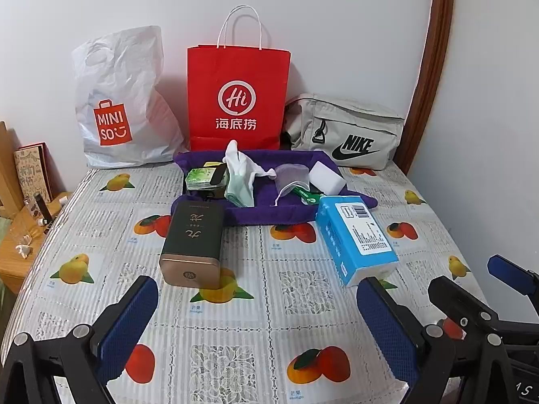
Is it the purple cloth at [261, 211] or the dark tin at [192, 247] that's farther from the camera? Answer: The purple cloth.
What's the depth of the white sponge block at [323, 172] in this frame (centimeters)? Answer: Around 50.7cm.
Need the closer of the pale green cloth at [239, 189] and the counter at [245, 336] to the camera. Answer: The counter.
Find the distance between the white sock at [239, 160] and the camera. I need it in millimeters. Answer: Around 483mm.
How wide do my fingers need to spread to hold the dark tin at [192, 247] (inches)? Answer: Around 3.1in.
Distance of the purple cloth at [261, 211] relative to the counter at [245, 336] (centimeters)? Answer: Around 21.2cm.
